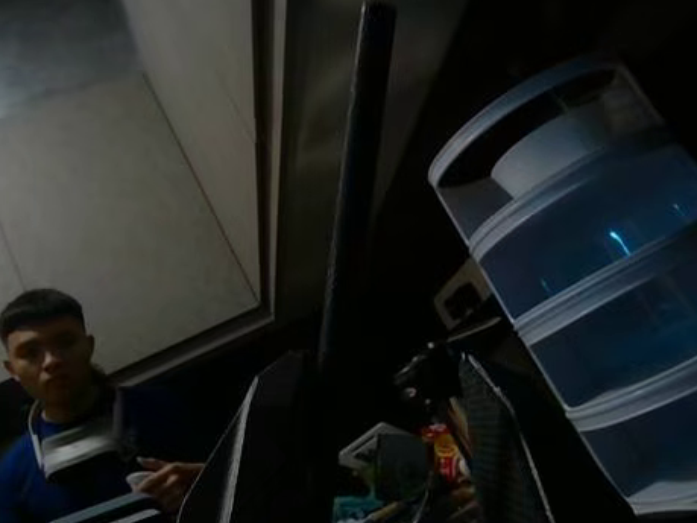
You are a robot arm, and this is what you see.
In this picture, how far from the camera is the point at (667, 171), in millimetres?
~584 mm
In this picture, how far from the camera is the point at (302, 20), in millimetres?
~684 mm
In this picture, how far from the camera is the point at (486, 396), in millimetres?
~92 mm
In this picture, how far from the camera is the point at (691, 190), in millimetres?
~580 mm
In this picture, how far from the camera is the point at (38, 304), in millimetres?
~1177 mm
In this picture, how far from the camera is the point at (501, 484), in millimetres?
~80 mm
